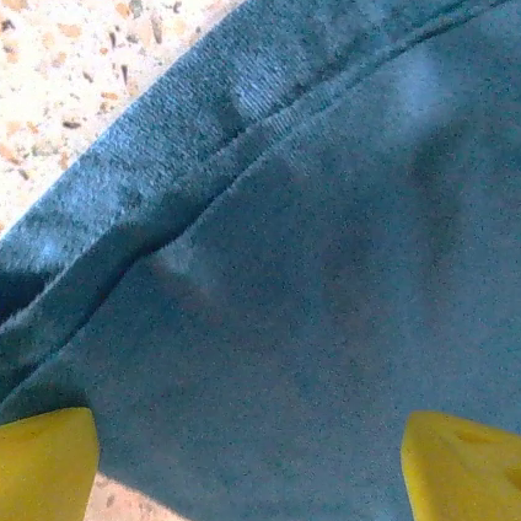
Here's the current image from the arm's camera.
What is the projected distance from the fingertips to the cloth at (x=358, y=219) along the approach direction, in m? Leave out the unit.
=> 0.032
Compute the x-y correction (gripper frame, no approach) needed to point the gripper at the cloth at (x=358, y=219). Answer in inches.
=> right 0.9 / up 1.3
